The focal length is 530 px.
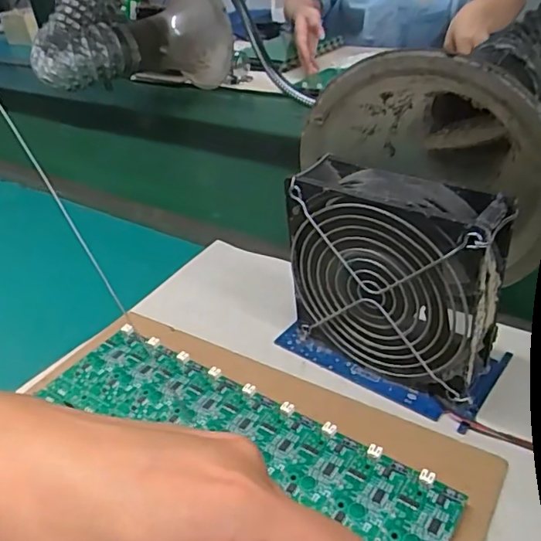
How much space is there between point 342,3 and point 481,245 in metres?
1.093

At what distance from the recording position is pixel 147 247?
49.2cm

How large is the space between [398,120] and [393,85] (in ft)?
0.219

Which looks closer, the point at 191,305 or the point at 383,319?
the point at 383,319

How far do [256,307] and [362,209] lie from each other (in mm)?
156

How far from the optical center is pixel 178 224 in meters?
0.530

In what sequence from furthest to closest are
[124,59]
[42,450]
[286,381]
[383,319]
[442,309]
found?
[124,59]
[286,381]
[383,319]
[442,309]
[42,450]

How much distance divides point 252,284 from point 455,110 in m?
0.221

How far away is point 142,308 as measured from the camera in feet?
1.365

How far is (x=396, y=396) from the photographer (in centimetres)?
31.8

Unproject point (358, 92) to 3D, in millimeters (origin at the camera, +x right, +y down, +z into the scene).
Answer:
(55, -113, 332)

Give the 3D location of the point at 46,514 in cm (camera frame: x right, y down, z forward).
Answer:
(-6.5, 7.1, 15.3)

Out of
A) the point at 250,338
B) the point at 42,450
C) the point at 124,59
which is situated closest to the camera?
the point at 42,450

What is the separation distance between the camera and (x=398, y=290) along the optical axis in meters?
0.288

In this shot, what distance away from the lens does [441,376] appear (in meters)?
0.301

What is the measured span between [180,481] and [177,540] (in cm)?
1.7

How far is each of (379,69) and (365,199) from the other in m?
0.092

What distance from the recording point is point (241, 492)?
16.1 cm

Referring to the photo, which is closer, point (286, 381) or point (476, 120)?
point (286, 381)

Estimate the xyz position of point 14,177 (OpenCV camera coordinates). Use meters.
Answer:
(-0.334, -0.122, 0.686)

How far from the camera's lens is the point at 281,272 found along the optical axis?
0.440m

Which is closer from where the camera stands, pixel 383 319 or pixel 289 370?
pixel 383 319

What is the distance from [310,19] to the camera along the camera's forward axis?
0.930 meters
